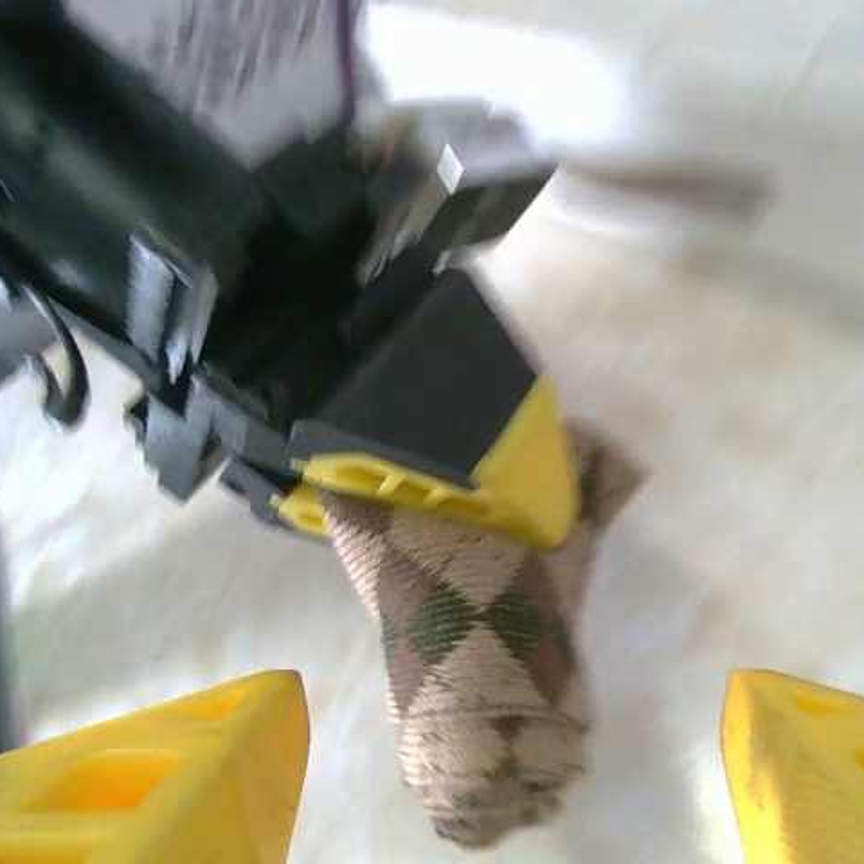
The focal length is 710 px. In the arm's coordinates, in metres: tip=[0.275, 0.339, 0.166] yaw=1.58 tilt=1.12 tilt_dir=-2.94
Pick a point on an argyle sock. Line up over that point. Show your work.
Argyle sock: pixel (474, 693)
Where the gripper would land: (699, 842)
Offset right in the picture ≈ -0.023 m
Offset up in the picture ≈ 0.014 m
Picture right, in the arm's axes = (cos(yaw), sin(yaw)) = (cos(1.58), sin(1.58)) = (-0.009, 1.000)
Picture up, in the arm's axes = (-sin(yaw), cos(yaw)) = (-1.000, -0.009)
Move = offset right · picture right + offset up · picture up = -0.023 · (-0.009, 1.000) + 0.014 · (-1.000, -0.009) = (-0.014, -0.023) m
New position = tip + move = (0.275, 0.339) + (-0.014, -0.023) = (0.261, 0.316) m
Distance to move = √((-0.014)² + (-0.023)²) = 0.027 m
Lined up before the move (within 0.02 m)? 0.027 ≥ 0.02, so no
